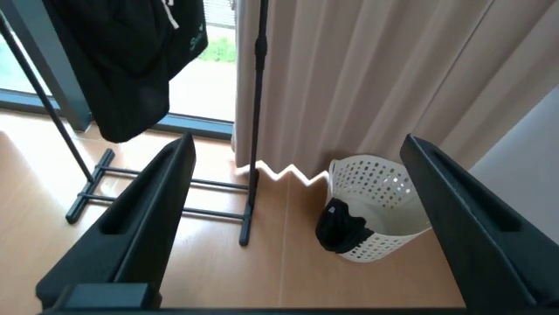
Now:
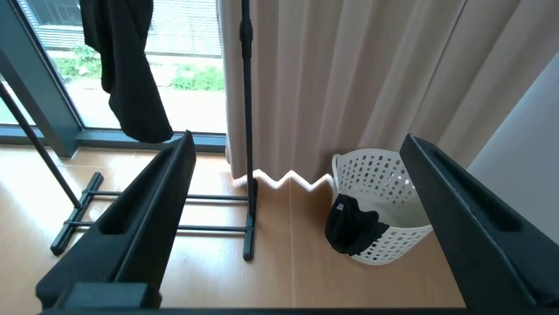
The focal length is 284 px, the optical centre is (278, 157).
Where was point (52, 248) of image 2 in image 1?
[67, 216]
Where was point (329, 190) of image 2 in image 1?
[325, 187]
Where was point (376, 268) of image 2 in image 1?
[360, 264]
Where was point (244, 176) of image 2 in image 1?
[247, 166]
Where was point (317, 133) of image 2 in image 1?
[320, 135]
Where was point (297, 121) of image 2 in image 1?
[302, 121]
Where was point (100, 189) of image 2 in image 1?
[111, 165]
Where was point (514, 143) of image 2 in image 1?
[504, 166]
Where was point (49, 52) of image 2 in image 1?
hidden
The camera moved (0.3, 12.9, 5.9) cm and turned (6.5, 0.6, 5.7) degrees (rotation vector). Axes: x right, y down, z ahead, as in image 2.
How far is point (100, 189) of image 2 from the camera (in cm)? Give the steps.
In image 1: (111, 165)
Lens distortion: small
Corrected for the turn = (111, 165) rotated by (-6.5, -0.6, -5.7) degrees = (108, 215)
Parallax in y = 215 - 189 = 26 px
Pixels from centre = 215 - 157 = 58 px
Depth = (focal length * move down - pixels from centre * move ahead) / parallax = (284 * 12.9 - 58 * 5.9) / 26 = (3663.6 - 342.2) / 26 = 3321.4 / 26 = 127.7 cm
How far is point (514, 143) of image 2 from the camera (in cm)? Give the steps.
In image 1: (504, 166)
Lens distortion: small
Corrected for the turn = (504, 166) rotated by (-6.5, -0.6, -5.7) degrees = (502, 176)
Parallax in y = 176 - 143 = 33 px
Pixels from centre = 176 - 157 = 19 px
Depth = (focal length * move down - pixels from centre * move ahead) / parallax = (284 * 12.9 - 19 * 5.9) / 33 = (3663.6 - 112.1) / 33 = 3551.5 / 33 = 107.6 cm
